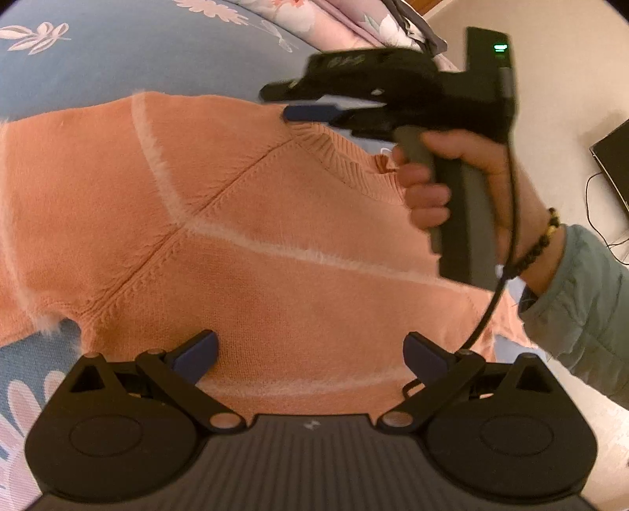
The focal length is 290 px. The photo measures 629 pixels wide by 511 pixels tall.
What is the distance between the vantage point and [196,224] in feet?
0.515

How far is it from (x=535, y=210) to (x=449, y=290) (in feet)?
0.626

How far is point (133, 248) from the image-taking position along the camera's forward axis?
5.07 inches

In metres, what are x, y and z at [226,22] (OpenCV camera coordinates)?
(-0.131, -0.374, 0.326)

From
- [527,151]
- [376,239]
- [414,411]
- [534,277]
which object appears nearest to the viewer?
[414,411]

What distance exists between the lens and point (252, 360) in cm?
14.7

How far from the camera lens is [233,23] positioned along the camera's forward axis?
338mm

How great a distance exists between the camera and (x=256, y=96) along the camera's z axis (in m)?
0.271

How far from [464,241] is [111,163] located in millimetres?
214

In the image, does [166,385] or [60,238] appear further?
[60,238]

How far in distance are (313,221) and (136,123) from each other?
148 millimetres

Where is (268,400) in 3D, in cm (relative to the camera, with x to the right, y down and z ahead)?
(-2.2, 7.1, 14.1)

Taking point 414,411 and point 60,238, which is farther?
point 60,238

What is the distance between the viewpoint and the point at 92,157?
12.7cm

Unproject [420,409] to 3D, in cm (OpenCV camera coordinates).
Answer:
(2.7, 3.6, 6.3)

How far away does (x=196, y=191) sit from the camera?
0.165 metres

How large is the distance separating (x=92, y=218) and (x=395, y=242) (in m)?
0.263

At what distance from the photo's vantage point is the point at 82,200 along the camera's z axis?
0.118 meters

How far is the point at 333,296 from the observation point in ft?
0.662

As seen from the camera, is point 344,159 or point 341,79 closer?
point 341,79

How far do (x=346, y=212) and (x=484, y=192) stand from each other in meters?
0.122

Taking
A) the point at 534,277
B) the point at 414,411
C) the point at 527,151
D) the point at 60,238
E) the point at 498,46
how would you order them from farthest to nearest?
the point at 527,151 → the point at 534,277 → the point at 498,46 → the point at 60,238 → the point at 414,411

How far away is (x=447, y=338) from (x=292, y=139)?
0.255m
